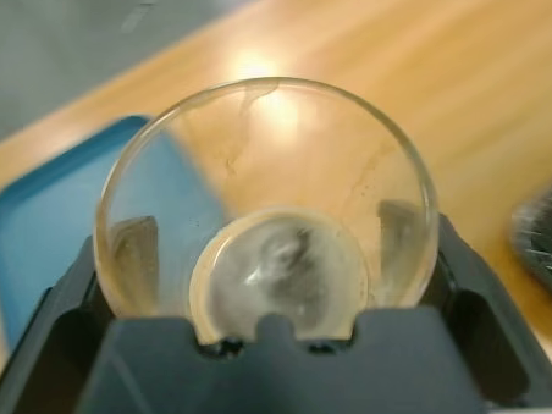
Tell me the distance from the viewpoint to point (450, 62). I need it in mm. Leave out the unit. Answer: 290
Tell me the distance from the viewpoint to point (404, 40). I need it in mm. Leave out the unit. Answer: 312
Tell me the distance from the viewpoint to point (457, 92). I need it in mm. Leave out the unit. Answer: 274
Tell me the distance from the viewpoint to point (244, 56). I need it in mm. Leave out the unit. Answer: 340
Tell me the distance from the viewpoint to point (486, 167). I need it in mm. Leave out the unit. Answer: 237
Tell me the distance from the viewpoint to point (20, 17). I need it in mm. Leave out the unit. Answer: 2181
